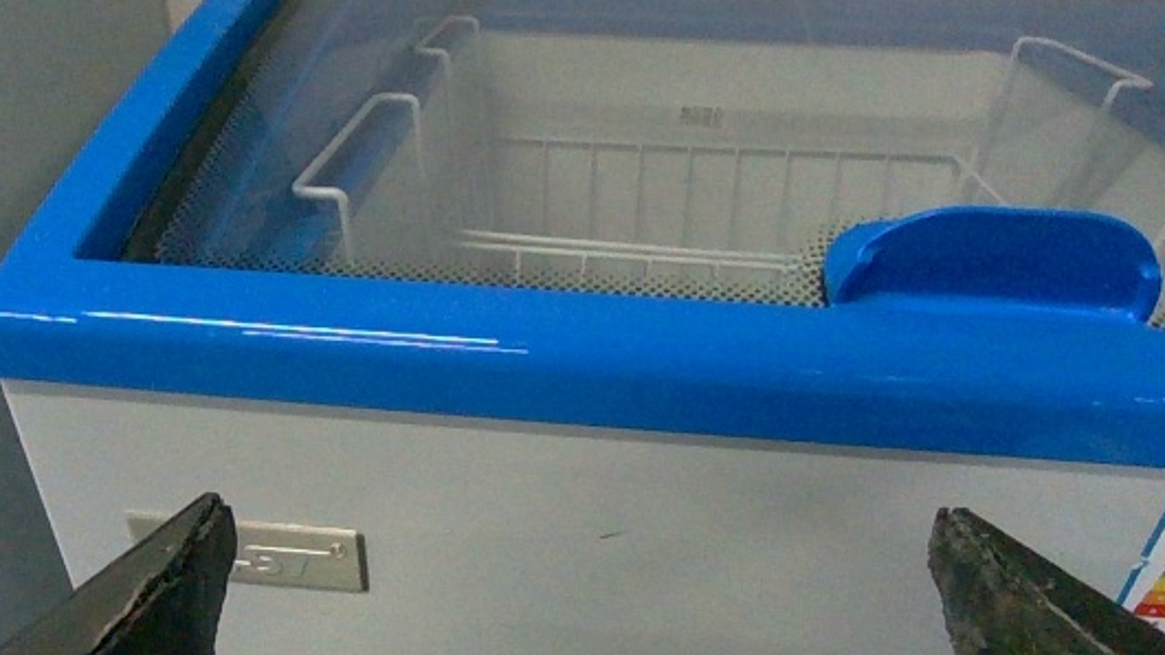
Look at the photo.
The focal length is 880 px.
(1) How wide should I open the fingers to get around the blue lid handle at (985, 260) (centimeters)?
Solution: 2.5 cm
